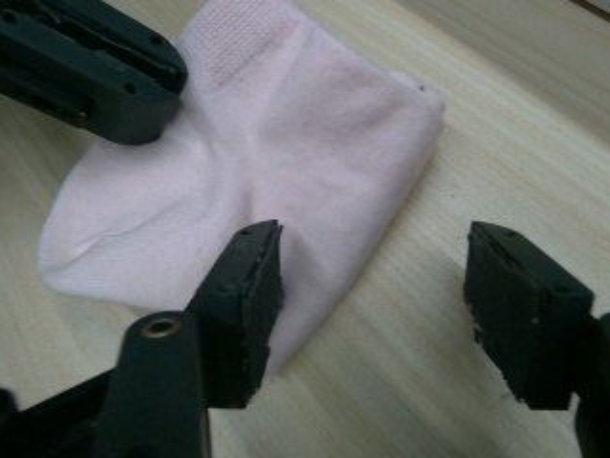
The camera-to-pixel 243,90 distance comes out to 11.1cm.
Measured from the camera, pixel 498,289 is 7.7cm away.
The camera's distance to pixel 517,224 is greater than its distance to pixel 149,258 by 2.4cm.
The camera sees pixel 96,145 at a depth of 12.5cm.
